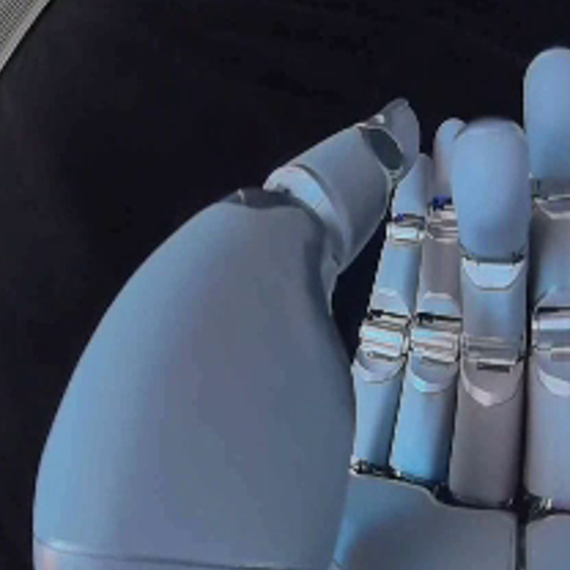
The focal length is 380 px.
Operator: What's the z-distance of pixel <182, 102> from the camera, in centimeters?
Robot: Around 75.5 cm.
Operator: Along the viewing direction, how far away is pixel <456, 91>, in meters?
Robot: Around 0.594 m.
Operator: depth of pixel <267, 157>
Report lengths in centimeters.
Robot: Around 66.6 cm.
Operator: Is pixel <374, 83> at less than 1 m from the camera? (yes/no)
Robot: Yes.
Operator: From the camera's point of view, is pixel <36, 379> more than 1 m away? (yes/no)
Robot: No.
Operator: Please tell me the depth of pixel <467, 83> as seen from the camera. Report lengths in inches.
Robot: Around 23.3 in.
